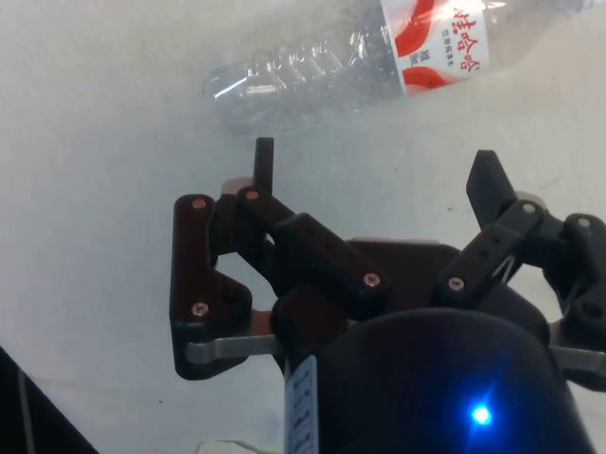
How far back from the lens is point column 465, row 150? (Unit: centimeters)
About 42 centimeters from the camera.
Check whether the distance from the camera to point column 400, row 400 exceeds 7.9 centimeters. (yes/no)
Yes.
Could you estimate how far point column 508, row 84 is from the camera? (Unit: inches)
Approximately 15 inches.
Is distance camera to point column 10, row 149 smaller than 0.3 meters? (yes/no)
No.
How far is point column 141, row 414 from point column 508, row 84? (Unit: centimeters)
Just about 51 centimeters.
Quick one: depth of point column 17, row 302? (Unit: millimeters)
530 millimeters.
